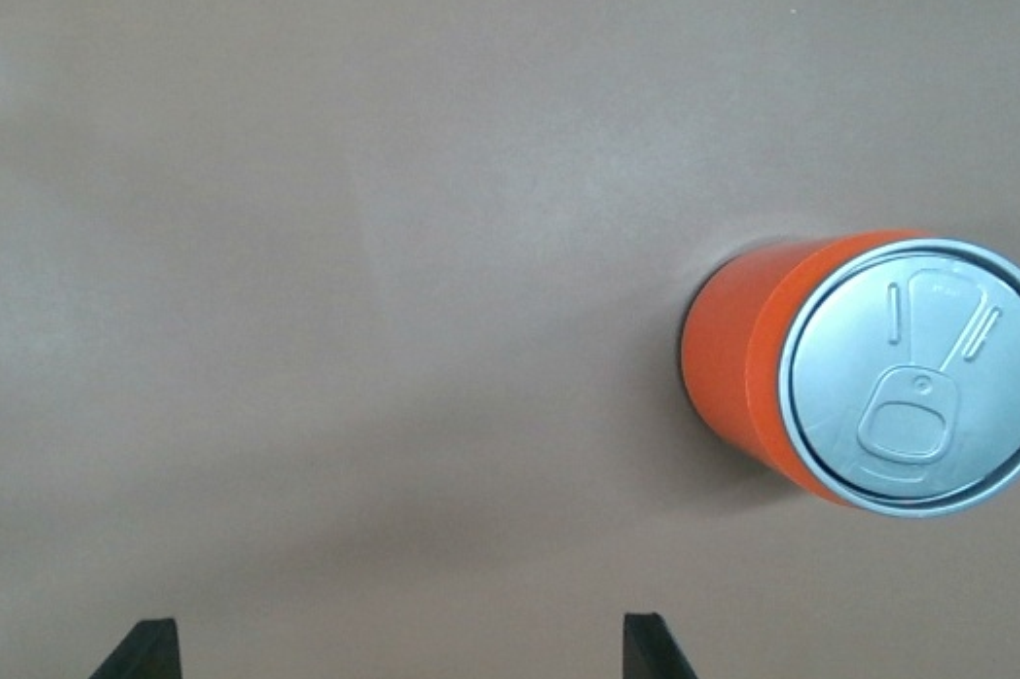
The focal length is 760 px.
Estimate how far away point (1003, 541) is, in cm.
64.5
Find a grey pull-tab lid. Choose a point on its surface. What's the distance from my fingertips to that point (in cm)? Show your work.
Where the fingertips would meet: pixel (402, 627), depth: about 16.4 cm
Grey pull-tab lid: pixel (925, 358), depth: about 43.5 cm
Ahead = object depth - fingertip depth = 43.5 - 16.4 = 27.1 cm
Right of the fingertips: about 28.6 cm
Down from the fingertips: about -5.6 cm
Distance = sqrt(ahead^2 + right^2 + down^2) = sqrt(27.1^2 + 28.6^2 + (-5.6)^2) = 39.8 cm
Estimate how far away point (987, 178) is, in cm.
61.5
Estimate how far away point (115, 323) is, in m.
0.672
